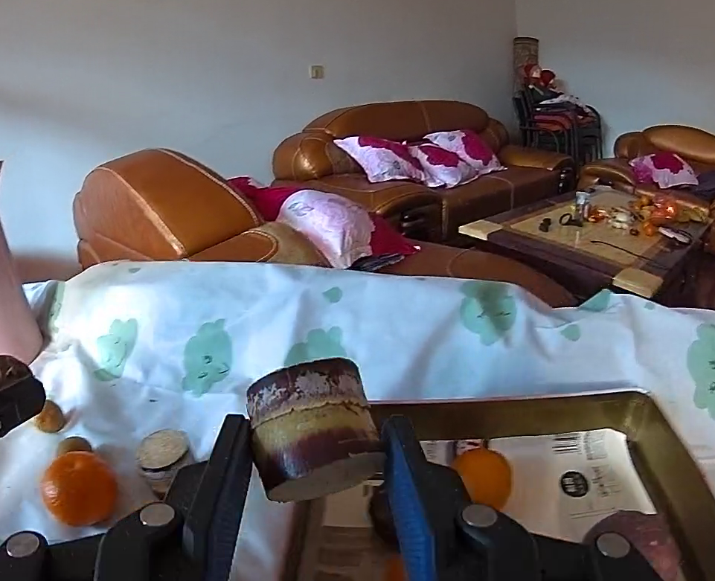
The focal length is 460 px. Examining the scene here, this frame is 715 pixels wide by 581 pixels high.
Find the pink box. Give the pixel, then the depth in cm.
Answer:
[681, 453], 18.2 cm

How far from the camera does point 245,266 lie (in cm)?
37.3

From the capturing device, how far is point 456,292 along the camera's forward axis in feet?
1.008

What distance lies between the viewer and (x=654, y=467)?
0.211 metres

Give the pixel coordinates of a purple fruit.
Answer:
(643,542)

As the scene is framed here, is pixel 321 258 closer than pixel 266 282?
No

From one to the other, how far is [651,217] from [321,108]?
2058 mm

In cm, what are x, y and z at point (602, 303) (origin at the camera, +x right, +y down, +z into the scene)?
(18.0, 0.8, 30.1)

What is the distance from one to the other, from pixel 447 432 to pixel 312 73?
285.4 cm

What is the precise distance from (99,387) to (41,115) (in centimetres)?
216.5

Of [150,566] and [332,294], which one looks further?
[332,294]

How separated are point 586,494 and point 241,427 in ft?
0.683

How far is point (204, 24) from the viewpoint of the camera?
213.9 cm

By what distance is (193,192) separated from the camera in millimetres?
1205

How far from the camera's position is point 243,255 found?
43.12 inches

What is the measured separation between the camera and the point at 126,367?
0.342 metres

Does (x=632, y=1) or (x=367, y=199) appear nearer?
(x=367, y=199)

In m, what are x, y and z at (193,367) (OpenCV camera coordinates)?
(-0.126, 0.060, 0.334)

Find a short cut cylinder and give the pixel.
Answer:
[314, 427]

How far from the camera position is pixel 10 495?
208 millimetres
